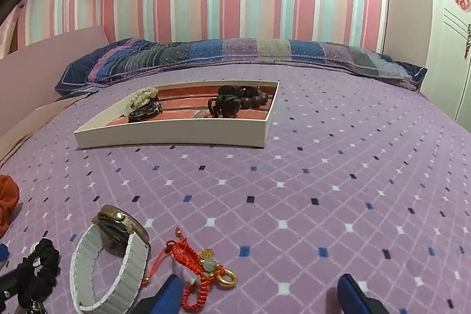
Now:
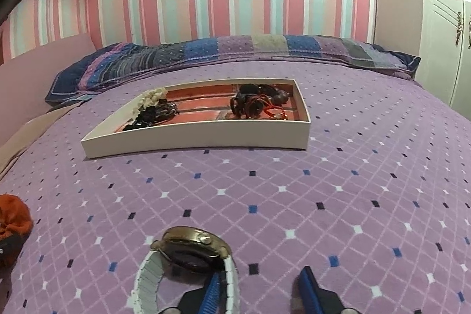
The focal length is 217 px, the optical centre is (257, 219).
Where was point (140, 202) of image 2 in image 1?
[106, 188]
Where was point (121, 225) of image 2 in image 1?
[87, 205]
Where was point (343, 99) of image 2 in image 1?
[329, 102]
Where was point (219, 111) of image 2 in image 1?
[198, 111]
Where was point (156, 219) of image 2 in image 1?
[112, 202]
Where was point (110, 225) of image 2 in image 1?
[80, 205]
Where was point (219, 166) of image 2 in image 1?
[177, 161]
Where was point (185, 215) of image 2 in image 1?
[134, 200]
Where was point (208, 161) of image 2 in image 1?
[168, 156]
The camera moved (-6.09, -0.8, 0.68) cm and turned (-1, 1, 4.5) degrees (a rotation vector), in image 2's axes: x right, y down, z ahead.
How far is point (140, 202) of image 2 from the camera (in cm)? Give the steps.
Match in image 1: (106, 188)
Lens distortion: too large to triangulate
Estimated depth ≈ 18.0 cm
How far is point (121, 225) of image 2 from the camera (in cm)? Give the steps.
Match in image 1: (87, 205)
Lens distortion: too large to triangulate
Estimated depth ≈ 16.1 cm
